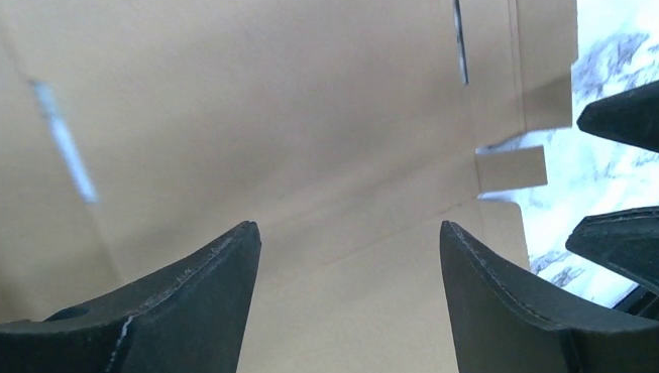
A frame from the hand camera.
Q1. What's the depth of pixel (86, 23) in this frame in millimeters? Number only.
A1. 174

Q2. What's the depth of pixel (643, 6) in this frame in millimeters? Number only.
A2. 295

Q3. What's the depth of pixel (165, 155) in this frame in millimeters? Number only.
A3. 194

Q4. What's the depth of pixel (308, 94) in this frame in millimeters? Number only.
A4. 212

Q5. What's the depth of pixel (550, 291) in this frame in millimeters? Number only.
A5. 84

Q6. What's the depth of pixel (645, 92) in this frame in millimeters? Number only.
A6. 167

